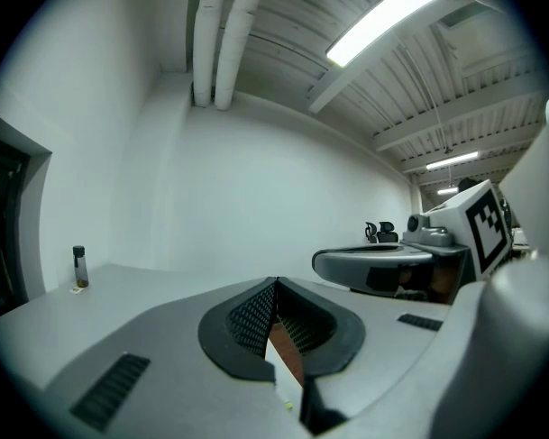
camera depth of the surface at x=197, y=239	1.08 m
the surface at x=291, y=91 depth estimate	1.44 m
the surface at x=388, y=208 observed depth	2.34 m
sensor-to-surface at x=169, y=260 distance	0.97 m
